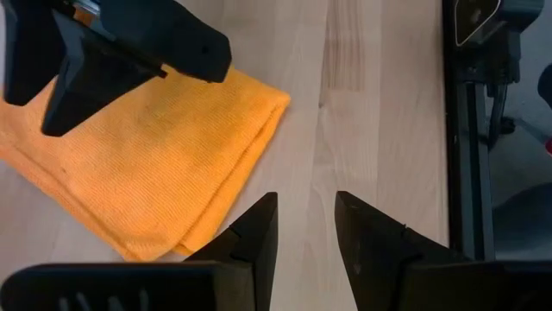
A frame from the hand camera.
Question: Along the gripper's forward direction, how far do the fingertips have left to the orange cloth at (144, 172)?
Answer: 4.0 inches

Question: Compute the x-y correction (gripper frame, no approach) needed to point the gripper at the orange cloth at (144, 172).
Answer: Left: 4.5 inches / down: 1.1 inches

